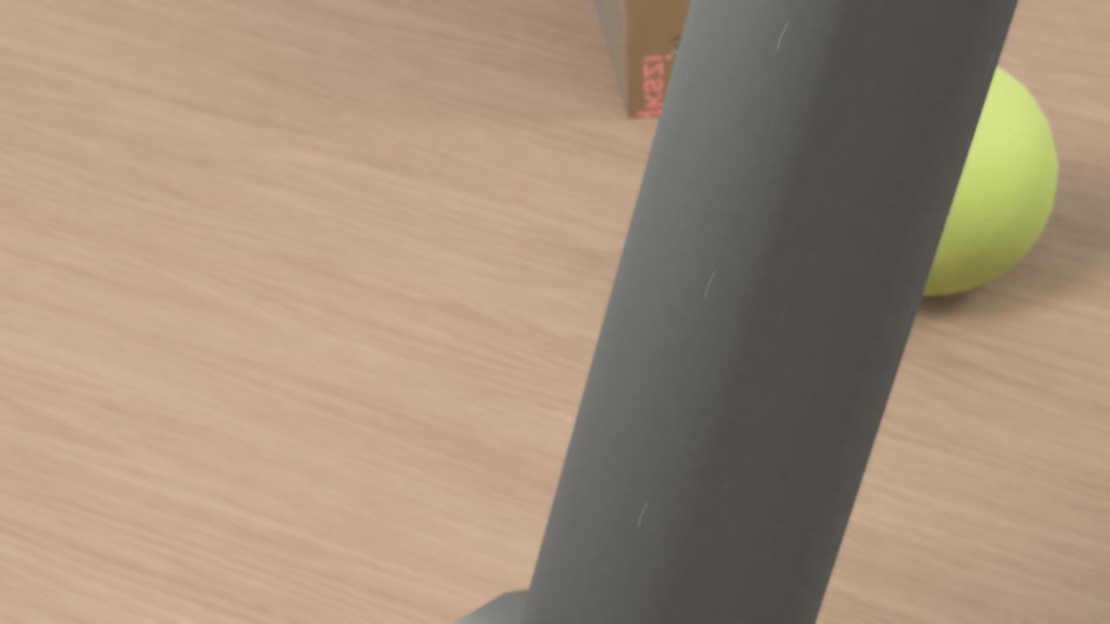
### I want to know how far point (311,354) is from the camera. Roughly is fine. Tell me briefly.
Approximately 101cm.

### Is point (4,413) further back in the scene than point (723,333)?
Yes

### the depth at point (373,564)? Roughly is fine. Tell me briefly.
Close to 93cm.

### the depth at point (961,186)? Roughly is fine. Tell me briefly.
It's 97cm away.

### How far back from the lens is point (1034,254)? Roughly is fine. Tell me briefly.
Roughly 104cm.

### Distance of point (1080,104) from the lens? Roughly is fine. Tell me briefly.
I'd estimate 111cm.

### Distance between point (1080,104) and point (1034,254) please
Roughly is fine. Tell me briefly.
Close to 9cm.

